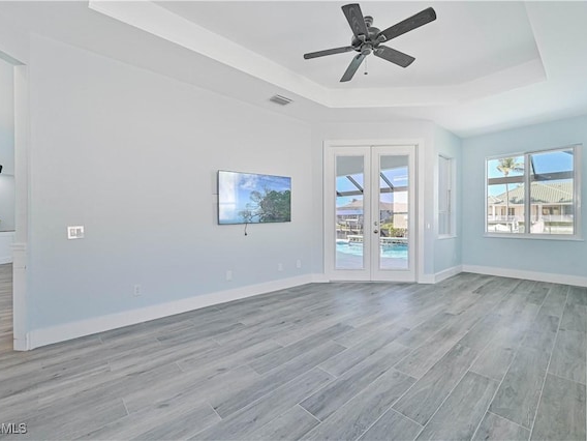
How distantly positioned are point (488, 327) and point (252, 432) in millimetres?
2888

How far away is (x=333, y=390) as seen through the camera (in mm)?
2044

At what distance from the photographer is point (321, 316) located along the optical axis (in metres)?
3.53

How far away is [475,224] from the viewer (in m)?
6.24

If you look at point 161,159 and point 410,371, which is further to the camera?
point 161,159

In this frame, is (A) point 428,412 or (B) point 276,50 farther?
(B) point 276,50

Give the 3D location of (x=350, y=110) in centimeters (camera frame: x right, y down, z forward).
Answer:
(93, -180, 464)

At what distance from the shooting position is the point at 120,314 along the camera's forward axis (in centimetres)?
316

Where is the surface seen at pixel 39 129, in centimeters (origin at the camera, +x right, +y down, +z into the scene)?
(-248, -88, 269)

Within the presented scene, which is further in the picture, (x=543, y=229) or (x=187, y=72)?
(x=543, y=229)

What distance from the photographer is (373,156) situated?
5.31 meters

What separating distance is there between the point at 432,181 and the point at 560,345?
10.2 ft

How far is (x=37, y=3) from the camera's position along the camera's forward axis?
7.58 feet

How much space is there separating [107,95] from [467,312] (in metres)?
5.07

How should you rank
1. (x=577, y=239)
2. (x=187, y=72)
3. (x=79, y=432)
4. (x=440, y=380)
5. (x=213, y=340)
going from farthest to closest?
(x=577, y=239) → (x=187, y=72) → (x=213, y=340) → (x=440, y=380) → (x=79, y=432)

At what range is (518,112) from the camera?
4805 millimetres

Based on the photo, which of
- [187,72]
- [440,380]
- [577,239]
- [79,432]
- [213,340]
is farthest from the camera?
[577,239]

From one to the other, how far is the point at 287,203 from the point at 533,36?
3.63 m

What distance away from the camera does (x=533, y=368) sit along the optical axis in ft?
7.83

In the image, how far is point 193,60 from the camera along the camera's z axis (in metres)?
3.14

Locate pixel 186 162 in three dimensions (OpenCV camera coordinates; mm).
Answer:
(-1425, -775, 3719)

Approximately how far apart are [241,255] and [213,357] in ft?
6.36

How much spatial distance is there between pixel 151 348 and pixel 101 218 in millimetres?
1497
